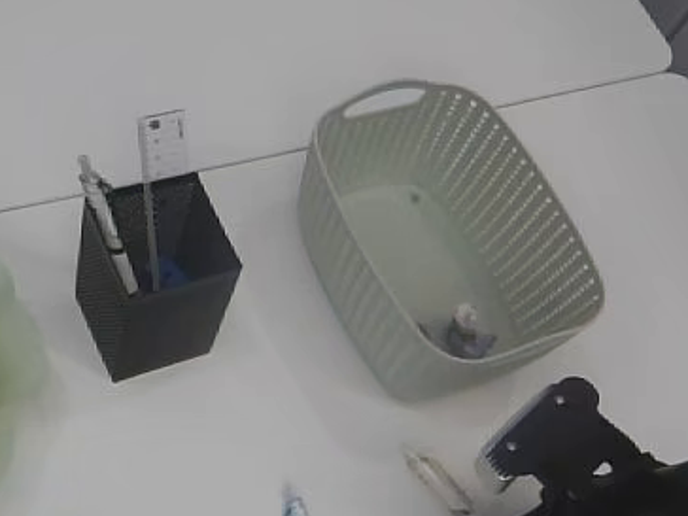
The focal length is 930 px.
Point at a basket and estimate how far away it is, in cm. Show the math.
Position in the image: (431, 214)
Edge pixels: (328, 294), (539, 173)
Span in the image = sqrt((539 - 328)^2 + (294 - 173)^2) = 243 px
Physical span ≈ 17.7 cm
Depth = focal length * physical span / span in the image = 930 * 17.7 / 243 = 67.7 cm
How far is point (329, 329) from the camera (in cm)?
67.9
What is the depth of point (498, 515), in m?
0.644
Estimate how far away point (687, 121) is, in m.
0.875
